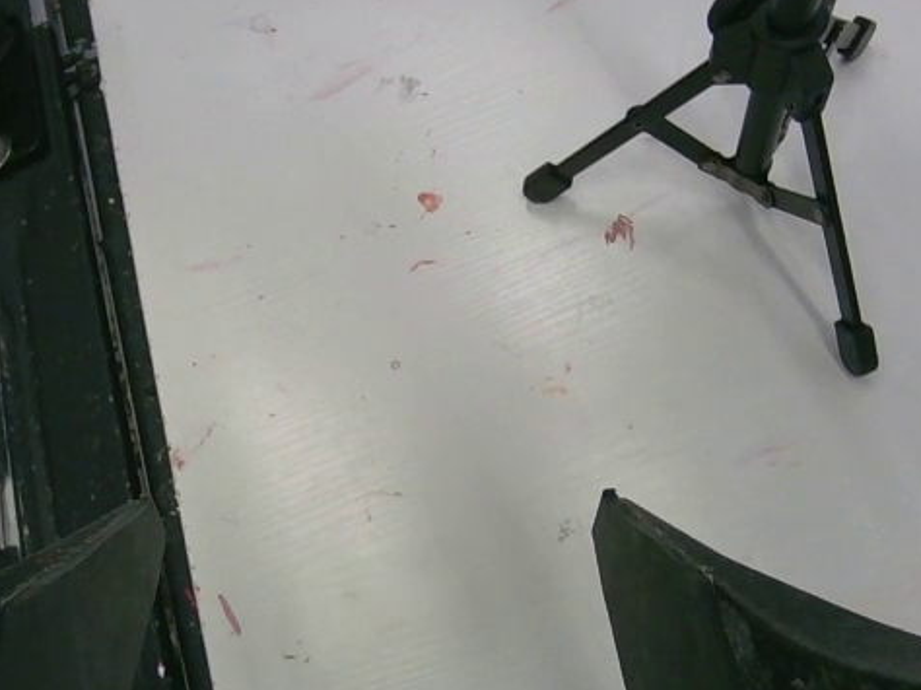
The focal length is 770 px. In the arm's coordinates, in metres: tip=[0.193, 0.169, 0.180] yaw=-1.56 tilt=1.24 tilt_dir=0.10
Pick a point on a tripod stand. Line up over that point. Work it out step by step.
Tripod stand: pixel (776, 39)
Spot straight below the gripper: (492, 611)
Gap right in the image ≈ 0.114 m
Gap up in the image ≈ 0.166 m
Image right, in the arm's axes = (cos(yaw), sin(yaw)) = (cos(-1.56), sin(-1.56)) = (0.011, -1.000)
Image up, in the arm's axes = (-sin(yaw), cos(yaw)) = (1.000, 0.011)
Move = gap right × image right + gap up × image up = 0.114 × (0.011, -1.000) + 0.166 × (1.000, 0.011) = (0.167, -0.112) m
New position = tip + move = (0.193, 0.169) + (0.167, -0.112) = (0.360, 0.057) m
Length of the move = √(0.167² + (-0.112)²) = 0.201 m
Lined up to begin with (within 0.02 m)? 0.201 ≥ 0.02, so no
